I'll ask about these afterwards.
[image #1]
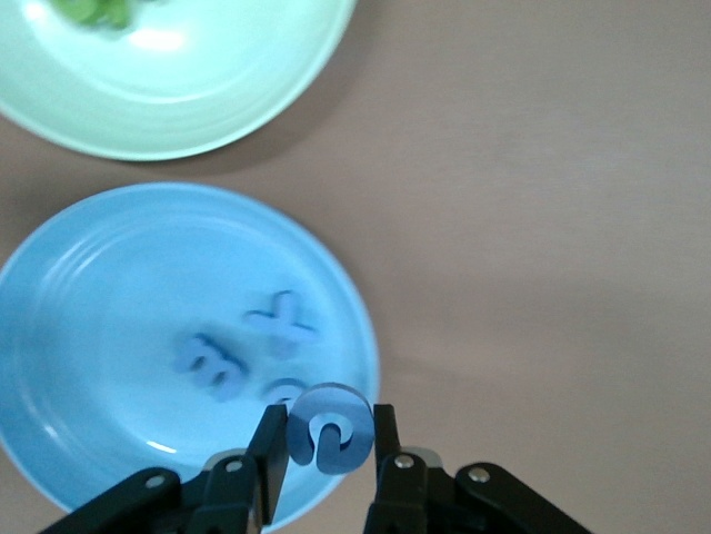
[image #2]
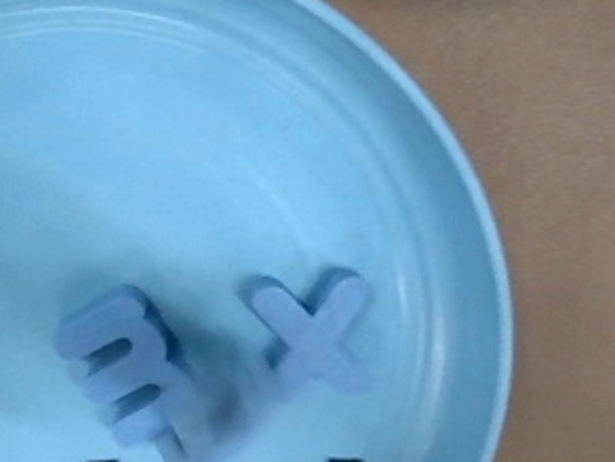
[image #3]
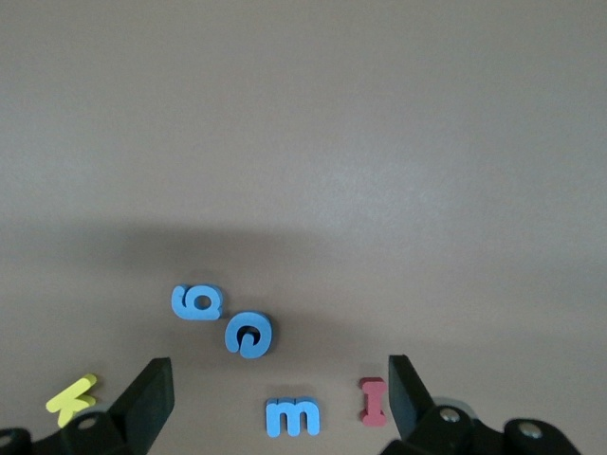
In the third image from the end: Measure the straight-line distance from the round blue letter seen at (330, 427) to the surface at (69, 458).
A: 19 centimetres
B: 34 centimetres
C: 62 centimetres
A: 19 centimetres
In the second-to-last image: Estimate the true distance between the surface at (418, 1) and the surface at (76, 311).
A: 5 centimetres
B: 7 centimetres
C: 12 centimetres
C: 12 centimetres
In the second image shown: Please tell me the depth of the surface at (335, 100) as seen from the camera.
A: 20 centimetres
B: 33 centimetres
A: 20 centimetres
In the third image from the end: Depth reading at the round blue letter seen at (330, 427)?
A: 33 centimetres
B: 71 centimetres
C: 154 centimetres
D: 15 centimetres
D: 15 centimetres
